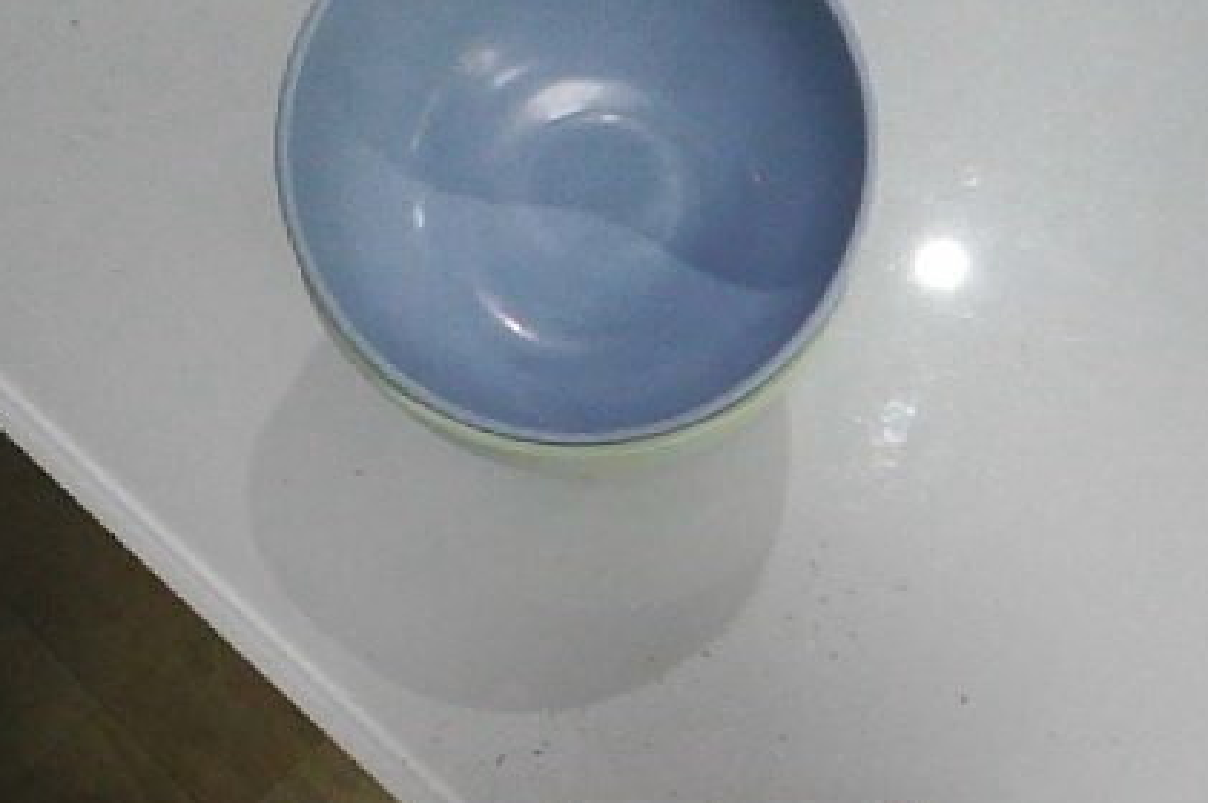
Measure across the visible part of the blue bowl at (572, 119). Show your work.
Actual size ≈ 13.2 cm
Opposite edges: (279, 164), (865, 164)
Apparent size = 865 − 279 = 586 px
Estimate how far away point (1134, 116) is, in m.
0.42
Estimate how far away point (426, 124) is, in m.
0.35
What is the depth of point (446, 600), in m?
0.36
